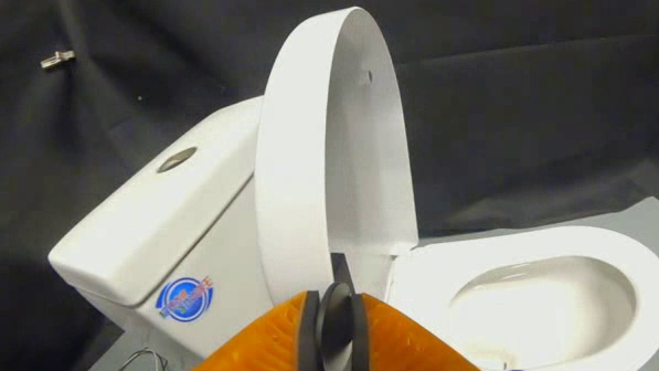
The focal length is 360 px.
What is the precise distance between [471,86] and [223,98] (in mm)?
654

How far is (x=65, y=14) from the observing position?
841 millimetres

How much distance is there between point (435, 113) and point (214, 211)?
27.38 inches

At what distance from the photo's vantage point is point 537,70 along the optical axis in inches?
28.47

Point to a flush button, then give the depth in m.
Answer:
(177, 159), 0.372 m

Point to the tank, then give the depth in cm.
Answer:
[139, 231], 24.2 cm

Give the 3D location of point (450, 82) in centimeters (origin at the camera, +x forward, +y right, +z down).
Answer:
(79.1, 28.9, -27.5)

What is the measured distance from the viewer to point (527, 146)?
85.0cm

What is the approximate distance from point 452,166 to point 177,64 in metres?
0.825

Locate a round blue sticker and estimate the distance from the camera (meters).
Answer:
(184,298), 0.256 meters

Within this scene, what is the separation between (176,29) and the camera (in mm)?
826

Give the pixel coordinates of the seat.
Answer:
(641,286)

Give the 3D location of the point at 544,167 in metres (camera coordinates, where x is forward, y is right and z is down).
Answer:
(0.877, 0.594, -0.042)

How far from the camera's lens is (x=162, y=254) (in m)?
0.245

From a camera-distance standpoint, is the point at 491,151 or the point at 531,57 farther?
the point at 491,151

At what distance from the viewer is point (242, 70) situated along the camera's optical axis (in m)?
0.867

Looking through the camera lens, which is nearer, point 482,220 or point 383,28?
point 383,28

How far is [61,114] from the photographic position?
915 mm

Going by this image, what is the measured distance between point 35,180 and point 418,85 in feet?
3.776

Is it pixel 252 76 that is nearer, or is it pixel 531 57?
pixel 531 57

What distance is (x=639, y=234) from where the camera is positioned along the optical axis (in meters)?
0.720

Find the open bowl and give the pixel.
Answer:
[542, 308]
